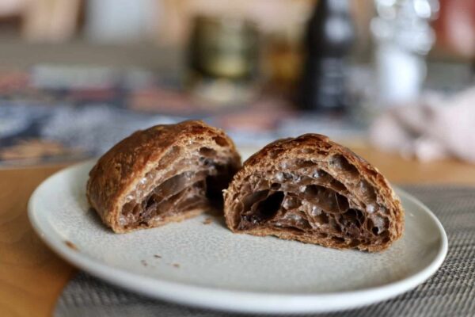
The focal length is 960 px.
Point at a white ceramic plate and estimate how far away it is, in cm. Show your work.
Location: (231, 257)
Edges: (35, 228), (427, 276)
Apparent size = sqrt((427 - 35)^2 + (276 - 228)^2) = 395 px
Physical size: about 19.5 cm
Depth = focal length * physical size / apparent size = 960 * 19.5 / 395 = 47.4 cm
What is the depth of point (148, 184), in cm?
51.1
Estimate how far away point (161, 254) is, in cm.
47.5
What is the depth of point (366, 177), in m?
0.50
